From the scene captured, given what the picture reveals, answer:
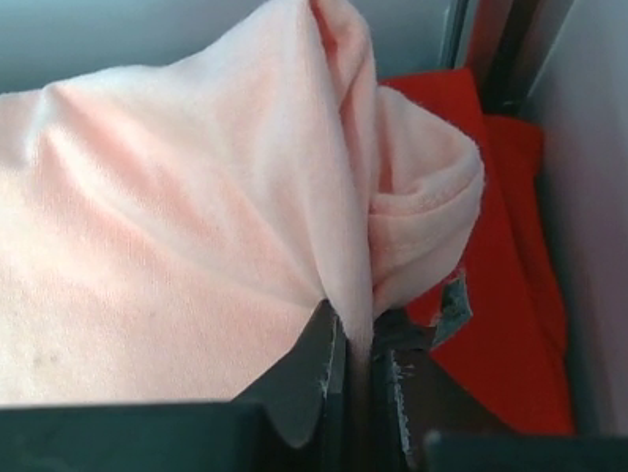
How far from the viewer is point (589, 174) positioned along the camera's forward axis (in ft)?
0.632

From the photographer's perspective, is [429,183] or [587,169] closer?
[429,183]

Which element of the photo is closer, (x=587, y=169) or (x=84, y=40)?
(x=587, y=169)

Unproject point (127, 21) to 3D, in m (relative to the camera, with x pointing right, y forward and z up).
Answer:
(-0.060, 0.208, 0.070)

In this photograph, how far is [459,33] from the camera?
22.3 cm

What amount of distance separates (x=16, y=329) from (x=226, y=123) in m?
0.097

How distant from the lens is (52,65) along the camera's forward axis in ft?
0.750

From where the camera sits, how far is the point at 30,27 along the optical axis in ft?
0.679

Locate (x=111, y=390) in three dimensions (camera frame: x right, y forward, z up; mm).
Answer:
(-60, 189, -46)

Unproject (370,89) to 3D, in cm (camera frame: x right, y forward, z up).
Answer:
(1.2, 13.5, 3.2)

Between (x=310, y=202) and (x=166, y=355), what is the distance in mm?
83

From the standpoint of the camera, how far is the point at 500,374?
20.0 cm

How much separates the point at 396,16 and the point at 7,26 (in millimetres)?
127

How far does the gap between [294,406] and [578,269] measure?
0.527 feet

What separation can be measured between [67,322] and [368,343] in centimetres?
11.7

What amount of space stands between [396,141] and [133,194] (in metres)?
0.087

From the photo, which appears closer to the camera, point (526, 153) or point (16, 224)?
point (16, 224)

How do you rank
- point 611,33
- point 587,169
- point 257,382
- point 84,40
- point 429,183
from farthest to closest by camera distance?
1. point 84,40
2. point 587,169
3. point 611,33
4. point 429,183
5. point 257,382

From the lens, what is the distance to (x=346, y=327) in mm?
118

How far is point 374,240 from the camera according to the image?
12.5 centimetres

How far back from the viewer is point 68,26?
208 mm

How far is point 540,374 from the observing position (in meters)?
0.199

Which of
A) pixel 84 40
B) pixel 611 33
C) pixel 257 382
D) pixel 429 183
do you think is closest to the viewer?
pixel 257 382
